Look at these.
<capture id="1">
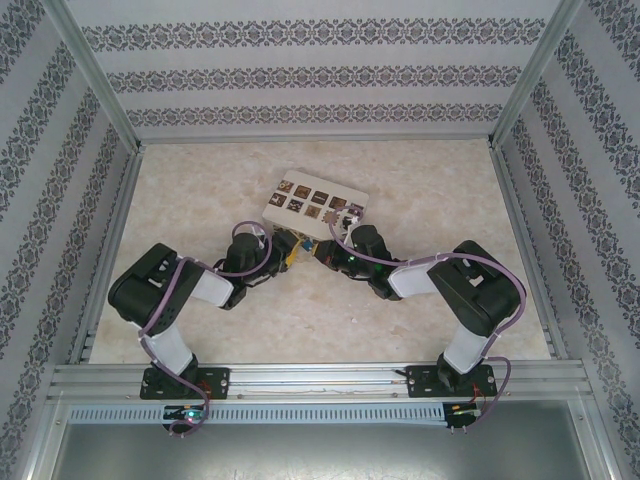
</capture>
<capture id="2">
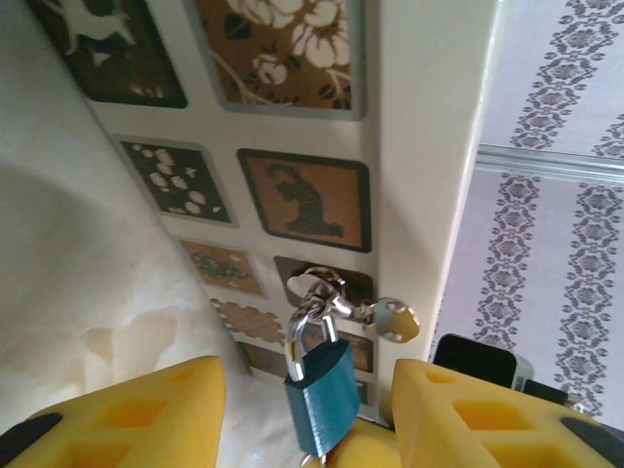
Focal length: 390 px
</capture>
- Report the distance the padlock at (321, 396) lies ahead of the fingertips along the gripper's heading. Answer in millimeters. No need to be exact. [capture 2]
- 8 millimeters.
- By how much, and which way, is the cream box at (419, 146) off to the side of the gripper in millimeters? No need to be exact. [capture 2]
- 18 millimeters to the right.
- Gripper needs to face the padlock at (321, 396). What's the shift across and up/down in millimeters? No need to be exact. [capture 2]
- 4 millimeters to the right / 16 millimeters down.
